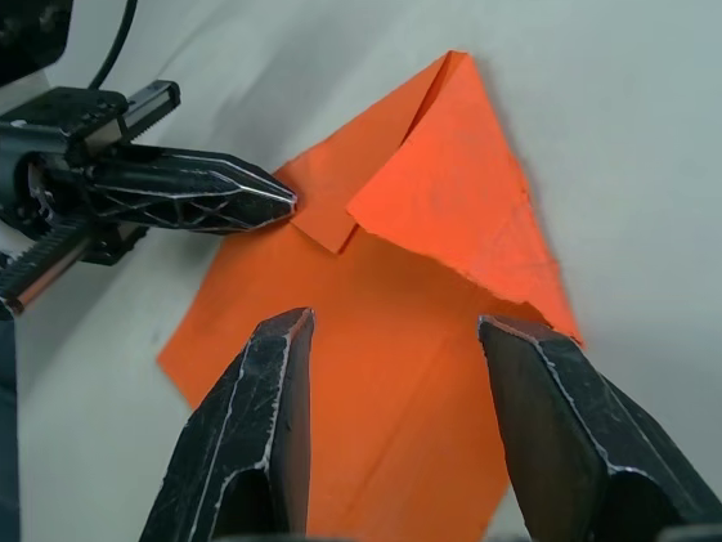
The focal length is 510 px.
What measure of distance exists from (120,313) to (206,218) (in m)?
0.10

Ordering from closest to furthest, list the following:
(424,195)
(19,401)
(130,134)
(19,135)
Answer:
(424,195), (19,135), (130,134), (19,401)

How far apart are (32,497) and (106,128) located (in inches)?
7.22

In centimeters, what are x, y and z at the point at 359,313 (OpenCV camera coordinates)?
(0.0, 1.3, 15.8)

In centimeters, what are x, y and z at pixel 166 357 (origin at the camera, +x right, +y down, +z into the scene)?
(-8.2, 3.7, 21.3)

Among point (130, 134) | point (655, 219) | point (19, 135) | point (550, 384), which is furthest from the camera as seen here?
point (130, 134)

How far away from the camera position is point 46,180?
191 mm

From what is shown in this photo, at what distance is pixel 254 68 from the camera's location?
0.825ft

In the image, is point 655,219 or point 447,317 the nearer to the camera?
point 655,219

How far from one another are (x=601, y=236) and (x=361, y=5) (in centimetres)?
15.2

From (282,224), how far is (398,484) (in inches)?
4.06

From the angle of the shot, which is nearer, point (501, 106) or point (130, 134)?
point (501, 106)

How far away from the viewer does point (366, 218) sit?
133mm

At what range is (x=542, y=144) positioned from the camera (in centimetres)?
14.0

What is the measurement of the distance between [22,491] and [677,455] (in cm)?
29.6

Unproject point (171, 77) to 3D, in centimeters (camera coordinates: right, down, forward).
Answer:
(-11.6, -11.9, 30.9)

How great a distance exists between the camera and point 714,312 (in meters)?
0.10

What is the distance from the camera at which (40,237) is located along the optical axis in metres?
0.19

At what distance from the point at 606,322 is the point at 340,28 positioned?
16.9 centimetres

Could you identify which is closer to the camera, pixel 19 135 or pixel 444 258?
pixel 444 258

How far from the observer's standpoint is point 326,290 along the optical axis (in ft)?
0.56

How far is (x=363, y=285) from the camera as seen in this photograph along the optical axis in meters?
0.16

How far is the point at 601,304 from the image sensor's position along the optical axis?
0.384ft
